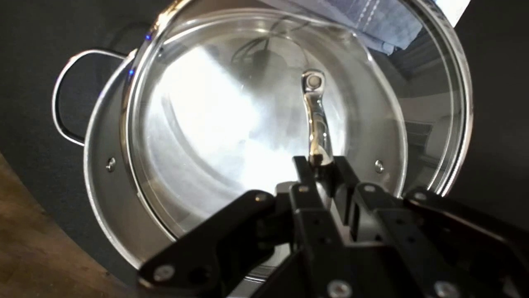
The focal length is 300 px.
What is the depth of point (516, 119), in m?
0.368
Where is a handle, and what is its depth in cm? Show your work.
Location: (313, 77)
Endpoints: (312, 69), (321, 165)
Apparent size = √((321 - 312)² + (165 - 69)²) = 96 px
Actual size ≈ 5.8 cm
Depth = focal length · actual size / apparent size = 300 · 5.8 / 96 = 18.1 cm
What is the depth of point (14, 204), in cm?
108.3
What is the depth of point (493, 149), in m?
0.381
